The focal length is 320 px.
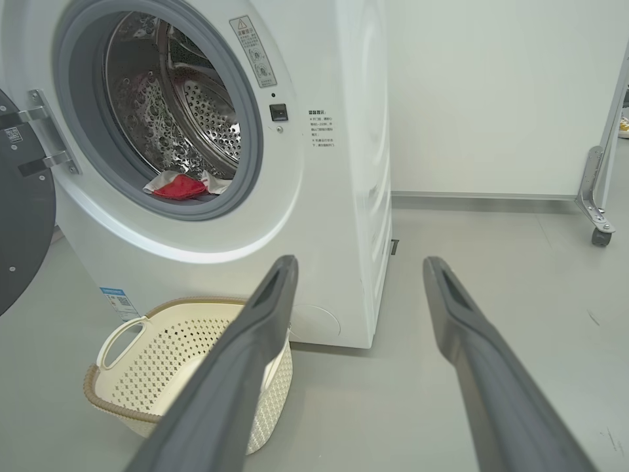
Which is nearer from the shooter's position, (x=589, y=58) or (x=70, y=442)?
(x=70, y=442)

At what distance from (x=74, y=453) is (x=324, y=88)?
72.1 centimetres

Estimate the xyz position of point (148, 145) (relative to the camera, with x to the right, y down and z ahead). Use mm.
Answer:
(-311, -168, 646)

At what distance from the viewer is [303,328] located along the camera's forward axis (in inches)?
24.89

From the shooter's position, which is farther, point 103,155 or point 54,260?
point 54,260

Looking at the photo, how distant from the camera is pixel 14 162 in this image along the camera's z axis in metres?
0.522

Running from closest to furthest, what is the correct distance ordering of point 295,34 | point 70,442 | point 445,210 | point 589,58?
point 295,34 → point 70,442 → point 589,58 → point 445,210

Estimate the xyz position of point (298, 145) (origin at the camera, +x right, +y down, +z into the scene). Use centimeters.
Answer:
(-2.2, -12.6, 46.6)

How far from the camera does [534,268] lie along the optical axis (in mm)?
767

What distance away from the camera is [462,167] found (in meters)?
0.992

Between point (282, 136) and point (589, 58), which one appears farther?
point (589, 58)

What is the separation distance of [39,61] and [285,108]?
15.01 inches

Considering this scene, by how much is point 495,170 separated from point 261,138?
0.801m

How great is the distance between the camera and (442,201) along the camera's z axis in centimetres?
115.3

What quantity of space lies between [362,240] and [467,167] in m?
0.654

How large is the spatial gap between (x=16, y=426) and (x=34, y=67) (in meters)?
0.652

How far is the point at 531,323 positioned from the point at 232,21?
74.0cm

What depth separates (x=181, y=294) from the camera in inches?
26.55

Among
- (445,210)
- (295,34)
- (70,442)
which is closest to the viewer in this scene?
(295,34)

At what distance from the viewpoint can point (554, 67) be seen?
81.1cm

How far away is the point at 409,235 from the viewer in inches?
39.58

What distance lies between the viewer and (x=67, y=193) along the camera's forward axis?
2.010 feet

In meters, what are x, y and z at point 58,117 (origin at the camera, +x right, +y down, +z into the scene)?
(-0.411, -0.190, 0.559)
